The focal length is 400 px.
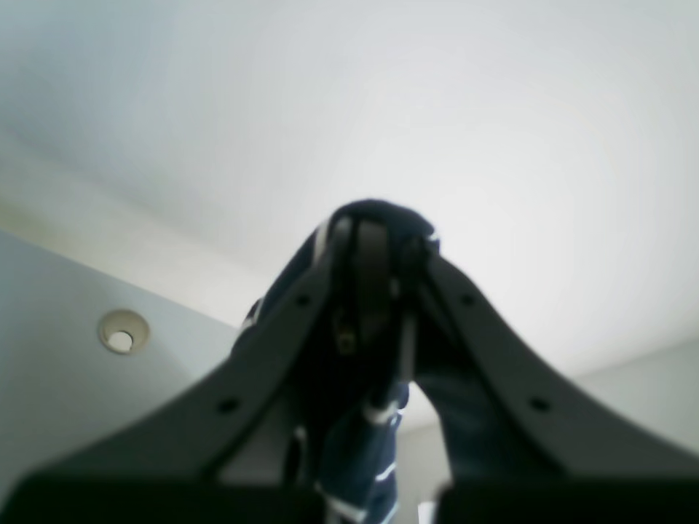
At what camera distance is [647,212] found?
654 mm

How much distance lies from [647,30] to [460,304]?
0.588 metres

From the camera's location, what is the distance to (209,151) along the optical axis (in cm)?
56.3

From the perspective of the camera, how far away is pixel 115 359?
1.984 feet

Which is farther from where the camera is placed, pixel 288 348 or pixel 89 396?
pixel 89 396

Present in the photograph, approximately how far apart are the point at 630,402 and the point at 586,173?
695mm

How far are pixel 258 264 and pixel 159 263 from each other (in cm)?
15.8

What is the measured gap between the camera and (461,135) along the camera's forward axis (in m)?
0.555

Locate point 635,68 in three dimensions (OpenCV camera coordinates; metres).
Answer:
(0.376, -0.256, 0.488)

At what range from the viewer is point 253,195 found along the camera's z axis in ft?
2.013

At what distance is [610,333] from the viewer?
2.922 ft

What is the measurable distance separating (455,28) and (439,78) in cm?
5.9

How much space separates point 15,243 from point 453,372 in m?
0.684

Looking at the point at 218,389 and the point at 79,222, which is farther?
the point at 79,222

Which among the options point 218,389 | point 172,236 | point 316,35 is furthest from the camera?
point 172,236

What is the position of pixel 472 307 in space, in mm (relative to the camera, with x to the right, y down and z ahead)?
(26, 10, 82)

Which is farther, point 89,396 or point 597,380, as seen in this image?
point 597,380

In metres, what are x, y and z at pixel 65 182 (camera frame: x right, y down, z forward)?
(-0.389, -0.111, 0.590)

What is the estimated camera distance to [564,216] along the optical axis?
65.9 cm

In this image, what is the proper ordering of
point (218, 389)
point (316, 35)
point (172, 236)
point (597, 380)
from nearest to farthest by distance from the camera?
1. point (218, 389)
2. point (316, 35)
3. point (172, 236)
4. point (597, 380)

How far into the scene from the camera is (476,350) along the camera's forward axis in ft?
0.228

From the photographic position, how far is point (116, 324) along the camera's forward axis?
2.066 ft

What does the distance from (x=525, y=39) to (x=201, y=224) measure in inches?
20.66
